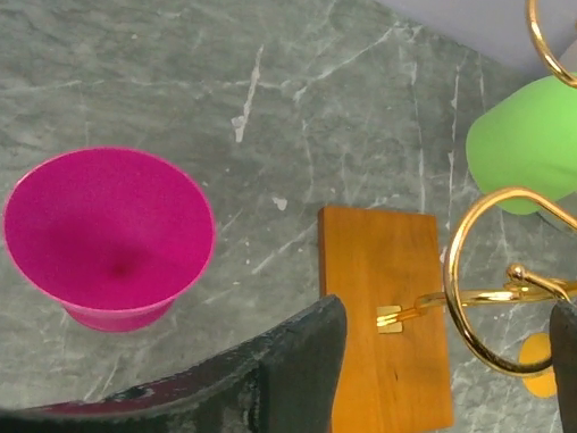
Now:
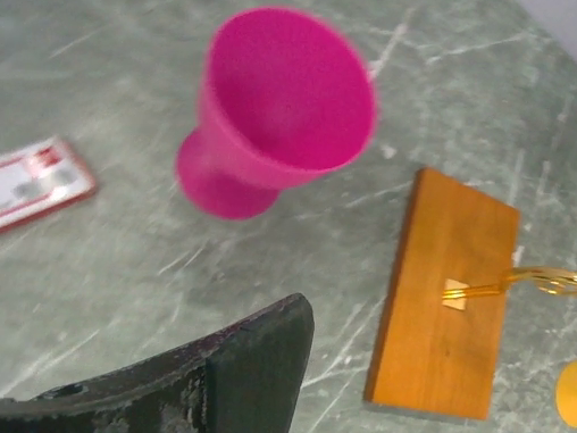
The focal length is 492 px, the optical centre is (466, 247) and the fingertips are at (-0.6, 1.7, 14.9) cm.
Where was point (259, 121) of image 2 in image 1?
[116, 241]
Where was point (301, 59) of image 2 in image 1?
[125, 182]
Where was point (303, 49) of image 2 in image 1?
[121, 174]
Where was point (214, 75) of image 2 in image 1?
[20, 237]
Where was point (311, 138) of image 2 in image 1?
[172, 243]
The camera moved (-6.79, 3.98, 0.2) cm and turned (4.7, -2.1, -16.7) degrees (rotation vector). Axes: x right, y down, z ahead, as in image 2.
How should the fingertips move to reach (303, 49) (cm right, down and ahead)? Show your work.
In image 1: (121, 174)
Lens distortion: small
Corrected for the turn = (121, 174) rotated by (-4.7, 2.1, 16.7) degrees = (180, 126)
Parallax in x = 180 - 303 = -123 px
Pixels from centre = 180 - 466 = -286 px
Depth = (focal length × move right - pixels from centre × move ahead) / parallax = (492 × (-6.79) - (-286) × 0.2) / (-123) = (-3340.68 - (-57.2)) / (-123) = -3283.48 / (-123) = 26.7 cm
Right of the camera = (x - centre x) × depth / focal length = (303 - 466) × 26.7 / 492 = -8.8 cm
Down from the camera = (y - centre y) × depth / focal length = (49 - 247) × 26.7 / 492 = -10.7 cm
Offset = (right, down, depth) - fingertips = (-8.8, -10.7, 26.7) - (-0.6, 1.7, 14.9) = (-8.2, -12.4, 11.8) cm
Would the fingertips close on that exact spot? no
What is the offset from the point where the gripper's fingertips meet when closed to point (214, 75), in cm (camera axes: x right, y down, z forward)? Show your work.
In image 1: (20, 237)
Lens distortion: small
Corrected for the turn = (20, 237) rotated by (-4.7, 2.1, 16.7) degrees = (70, 156)
Parallax in x = 70 - 214 = -144 px
Pixels from centre = 70 - 466 = -396 px
Depth = (focal length × move right - pixels from centre × move ahead) / parallax = (492 × (-6.79) - (-396) × 0.2) / (-144) = (-3340.68 - (-79.2)) / (-144) = -3261.48 / (-144) = 22.6 cm
Right of the camera ≈ -11.7 cm
Down from the camera ≈ -8.0 cm
Offset = (right, down, depth) - fingertips = (-11.7, -8.0, 22.6) - (-0.6, 1.7, 14.9) = (-11.1, -9.7, 7.7) cm
Would the fingertips close on that exact spot? no
